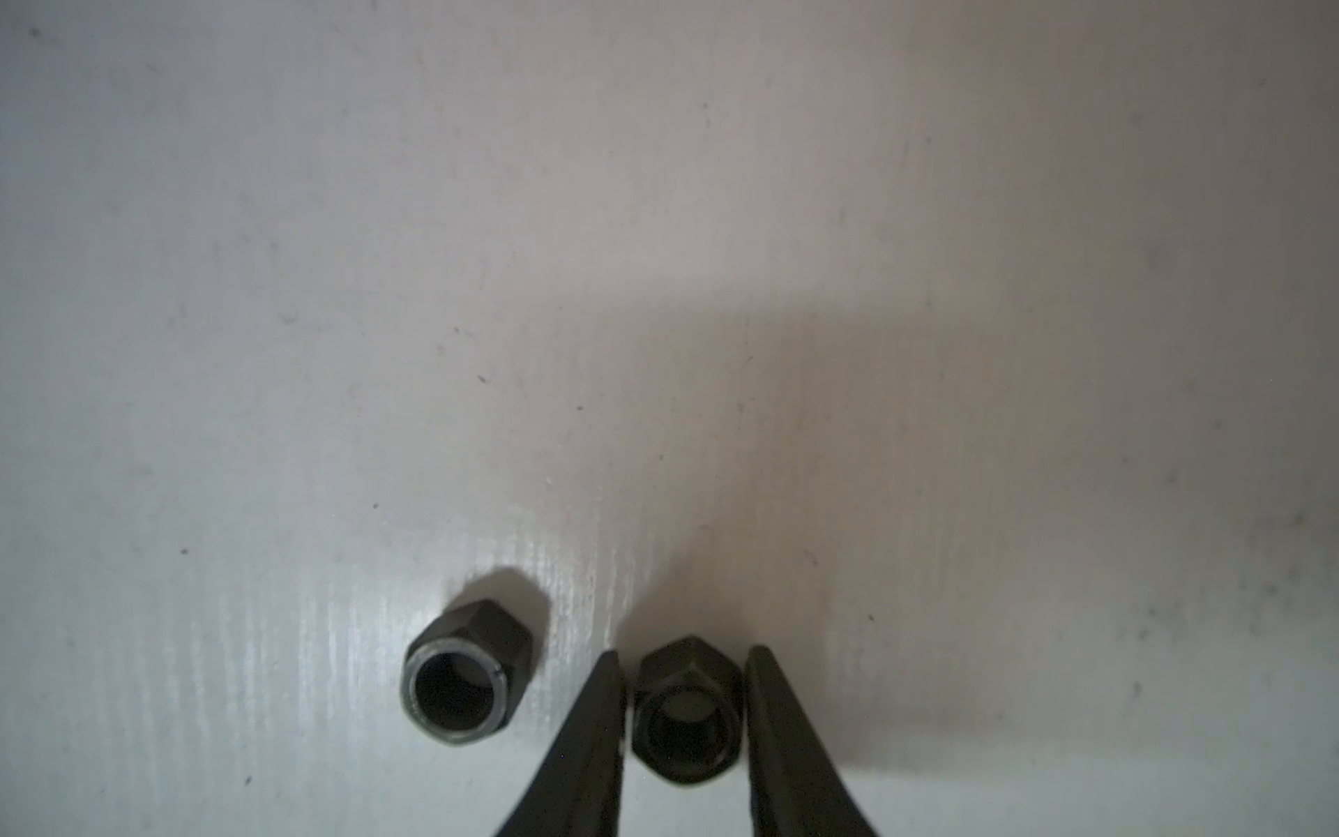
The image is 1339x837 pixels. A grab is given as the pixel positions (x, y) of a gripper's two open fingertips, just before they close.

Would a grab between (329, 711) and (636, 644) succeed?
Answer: Yes

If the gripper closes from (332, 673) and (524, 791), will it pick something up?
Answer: No

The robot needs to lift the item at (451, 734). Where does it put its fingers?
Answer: [[382, 593], [570, 724]]

